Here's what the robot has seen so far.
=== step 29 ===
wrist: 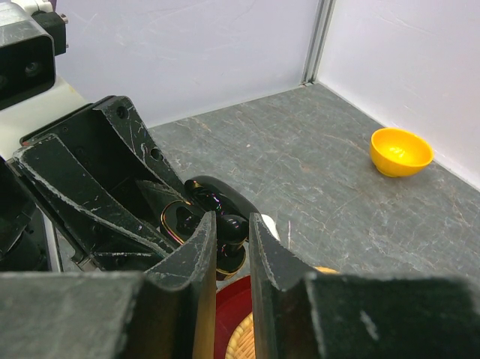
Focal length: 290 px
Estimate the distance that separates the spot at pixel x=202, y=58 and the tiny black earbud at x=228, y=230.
62.6cm
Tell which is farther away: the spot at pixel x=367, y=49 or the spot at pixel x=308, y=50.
the spot at pixel x=308, y=50
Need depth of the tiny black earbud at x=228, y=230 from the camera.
14.3cm
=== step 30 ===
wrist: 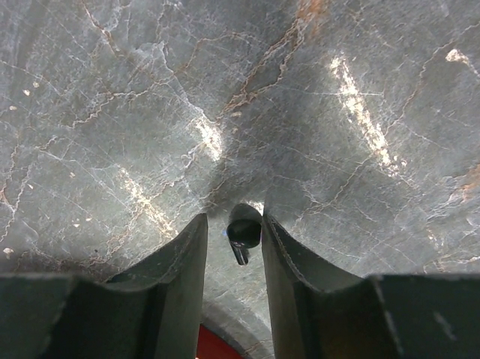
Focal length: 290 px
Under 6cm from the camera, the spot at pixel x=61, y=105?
no
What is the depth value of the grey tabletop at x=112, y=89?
13.3cm
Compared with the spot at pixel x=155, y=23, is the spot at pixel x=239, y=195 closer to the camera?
no
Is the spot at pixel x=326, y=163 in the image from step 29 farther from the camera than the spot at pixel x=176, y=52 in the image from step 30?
yes
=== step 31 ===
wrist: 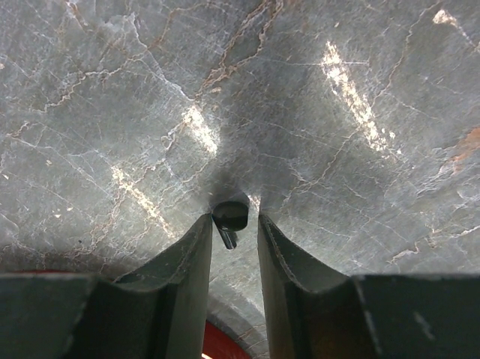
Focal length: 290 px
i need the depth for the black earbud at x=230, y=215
14.7cm
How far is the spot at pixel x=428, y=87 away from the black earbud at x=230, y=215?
10.1cm
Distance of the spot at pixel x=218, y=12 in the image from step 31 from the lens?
10.9cm
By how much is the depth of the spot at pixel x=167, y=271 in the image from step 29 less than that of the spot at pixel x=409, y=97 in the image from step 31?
3.6cm
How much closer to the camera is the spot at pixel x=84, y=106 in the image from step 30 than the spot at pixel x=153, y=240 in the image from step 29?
2.3cm
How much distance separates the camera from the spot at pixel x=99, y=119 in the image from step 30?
14.1cm
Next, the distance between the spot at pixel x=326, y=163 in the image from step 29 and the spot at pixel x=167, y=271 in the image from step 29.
55.1cm
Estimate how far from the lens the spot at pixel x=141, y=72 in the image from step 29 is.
62.9cm
